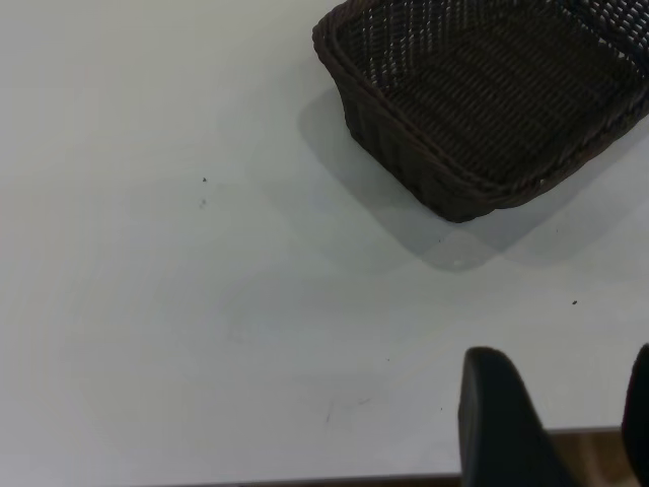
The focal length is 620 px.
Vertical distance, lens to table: 42.6 centimetres
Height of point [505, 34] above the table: 1.9 centimetres
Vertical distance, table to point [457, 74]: 1.6 centimetres
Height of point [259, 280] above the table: 0.0 centimetres
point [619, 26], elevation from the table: 3.6 centimetres
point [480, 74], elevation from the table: 1.6 centimetres
